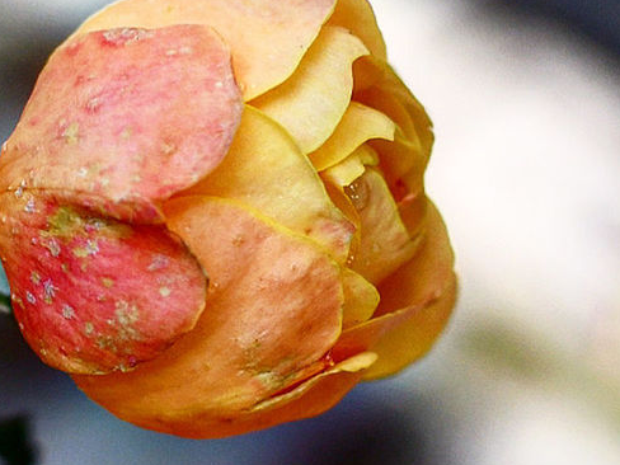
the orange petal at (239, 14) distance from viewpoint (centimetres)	18.0
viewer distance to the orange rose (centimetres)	17.4
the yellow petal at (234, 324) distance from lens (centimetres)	17.5
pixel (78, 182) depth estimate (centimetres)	17.6
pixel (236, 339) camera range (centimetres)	17.5
